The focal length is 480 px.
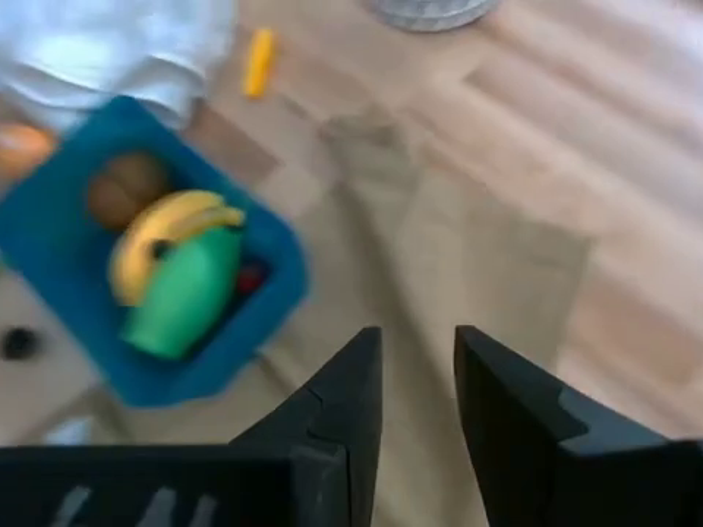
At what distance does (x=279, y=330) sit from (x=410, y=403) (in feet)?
0.33

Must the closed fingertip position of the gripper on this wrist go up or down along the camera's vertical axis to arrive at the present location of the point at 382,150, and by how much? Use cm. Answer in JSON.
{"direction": "up", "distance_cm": 9.8}

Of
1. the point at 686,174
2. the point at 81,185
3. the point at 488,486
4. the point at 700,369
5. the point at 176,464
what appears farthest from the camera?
the point at 81,185

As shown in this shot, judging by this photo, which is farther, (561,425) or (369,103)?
(369,103)

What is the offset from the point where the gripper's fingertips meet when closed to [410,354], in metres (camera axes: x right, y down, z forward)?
(0.022, 0.040, 0.194)

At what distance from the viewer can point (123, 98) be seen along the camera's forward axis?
327mm

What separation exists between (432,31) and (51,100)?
0.30m

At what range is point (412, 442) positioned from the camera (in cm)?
28.7

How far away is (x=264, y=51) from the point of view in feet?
1.29

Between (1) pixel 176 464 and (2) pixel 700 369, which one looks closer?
(1) pixel 176 464

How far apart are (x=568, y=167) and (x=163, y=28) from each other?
0.33 meters

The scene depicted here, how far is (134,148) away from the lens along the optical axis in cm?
34.5

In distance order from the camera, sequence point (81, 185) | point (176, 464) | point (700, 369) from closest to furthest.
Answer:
point (176, 464), point (700, 369), point (81, 185)

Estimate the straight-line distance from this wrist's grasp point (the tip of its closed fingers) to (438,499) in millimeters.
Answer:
208

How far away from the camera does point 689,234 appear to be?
29.7cm

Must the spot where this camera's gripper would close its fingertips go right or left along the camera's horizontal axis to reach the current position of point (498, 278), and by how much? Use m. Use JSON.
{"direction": "right", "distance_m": 0.080}

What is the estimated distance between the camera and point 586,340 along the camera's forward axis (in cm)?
28.8

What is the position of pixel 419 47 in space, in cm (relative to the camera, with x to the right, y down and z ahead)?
(5.5, -17.3, 37.6)

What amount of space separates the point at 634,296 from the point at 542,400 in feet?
0.89

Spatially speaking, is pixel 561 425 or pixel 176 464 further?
pixel 561 425

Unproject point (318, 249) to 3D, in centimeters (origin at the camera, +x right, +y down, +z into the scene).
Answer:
(-2.2, -1.0, 33.6)

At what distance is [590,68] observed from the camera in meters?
0.35

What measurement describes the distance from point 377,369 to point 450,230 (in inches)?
9.49

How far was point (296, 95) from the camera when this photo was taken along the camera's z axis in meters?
0.38

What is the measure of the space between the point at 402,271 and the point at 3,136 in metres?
0.33

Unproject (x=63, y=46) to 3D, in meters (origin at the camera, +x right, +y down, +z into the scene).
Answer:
(-0.227, -0.172, 0.385)

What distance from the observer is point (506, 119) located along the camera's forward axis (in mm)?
345
